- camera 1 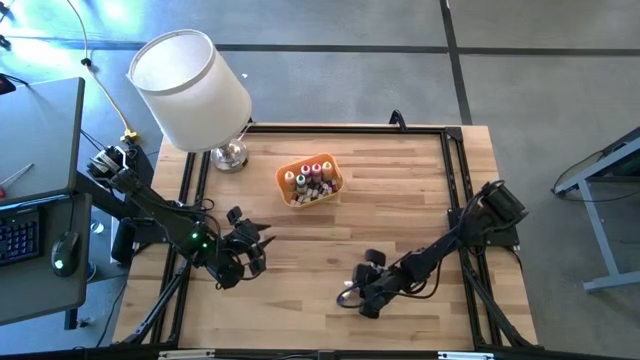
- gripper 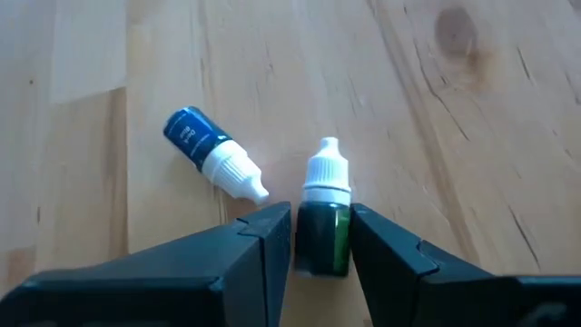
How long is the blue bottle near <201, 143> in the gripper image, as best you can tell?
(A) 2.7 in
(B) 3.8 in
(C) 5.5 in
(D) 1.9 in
(D)

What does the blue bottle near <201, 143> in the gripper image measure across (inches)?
0.7 in.

